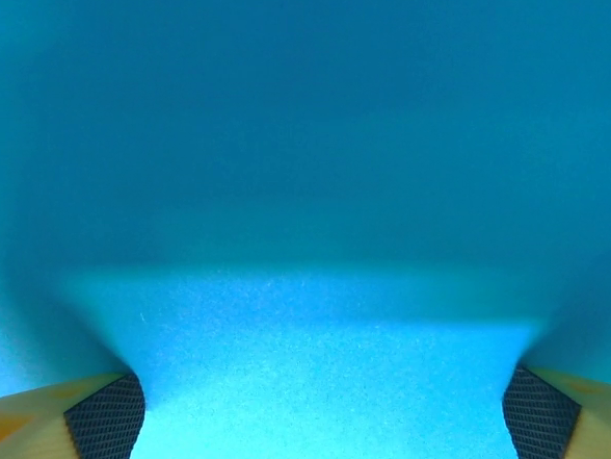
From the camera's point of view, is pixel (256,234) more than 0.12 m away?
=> no
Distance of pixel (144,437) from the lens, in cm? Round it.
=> 10 cm
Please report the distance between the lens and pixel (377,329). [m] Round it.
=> 0.08 m
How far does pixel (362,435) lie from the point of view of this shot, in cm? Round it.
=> 10 cm
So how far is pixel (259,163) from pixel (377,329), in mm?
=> 41 mm
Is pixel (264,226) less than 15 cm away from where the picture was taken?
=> yes
